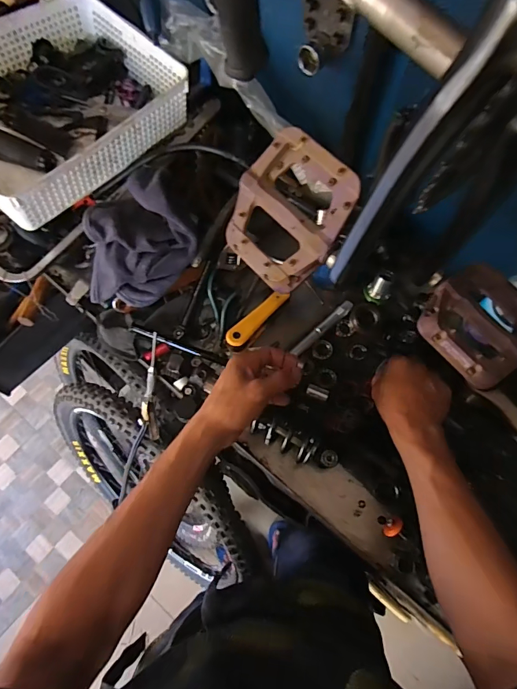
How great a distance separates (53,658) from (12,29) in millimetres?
781

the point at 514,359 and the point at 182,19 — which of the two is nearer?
the point at 514,359

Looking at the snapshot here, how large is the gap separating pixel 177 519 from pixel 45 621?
0.433ft

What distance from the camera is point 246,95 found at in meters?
0.582

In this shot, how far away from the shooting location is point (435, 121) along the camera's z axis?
0.197m

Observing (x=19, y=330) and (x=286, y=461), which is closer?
(x=286, y=461)

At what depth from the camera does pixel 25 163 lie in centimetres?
57.5

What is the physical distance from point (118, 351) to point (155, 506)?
0.934 ft

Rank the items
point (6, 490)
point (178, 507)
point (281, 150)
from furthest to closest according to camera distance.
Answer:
point (6, 490) > point (178, 507) > point (281, 150)

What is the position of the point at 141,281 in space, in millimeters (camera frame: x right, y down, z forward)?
(-164, -88, 585)

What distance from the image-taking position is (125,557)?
14.83 inches

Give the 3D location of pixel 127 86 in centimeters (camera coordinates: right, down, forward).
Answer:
(-21.1, -41.5, 68.2)

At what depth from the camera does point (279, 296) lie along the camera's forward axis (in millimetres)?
631

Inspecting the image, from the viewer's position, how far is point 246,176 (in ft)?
1.110

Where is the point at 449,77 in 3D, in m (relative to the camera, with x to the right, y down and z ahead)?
(0.086, -0.120, 0.185)

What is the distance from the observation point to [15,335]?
0.777 m

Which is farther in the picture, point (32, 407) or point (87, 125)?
point (32, 407)

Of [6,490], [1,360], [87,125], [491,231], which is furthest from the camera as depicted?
[6,490]

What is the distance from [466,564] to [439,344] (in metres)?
0.213

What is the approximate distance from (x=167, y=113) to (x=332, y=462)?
22.07 inches

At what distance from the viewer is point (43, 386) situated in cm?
149.1

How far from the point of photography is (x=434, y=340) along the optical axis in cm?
35.4

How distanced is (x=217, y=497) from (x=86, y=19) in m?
0.839
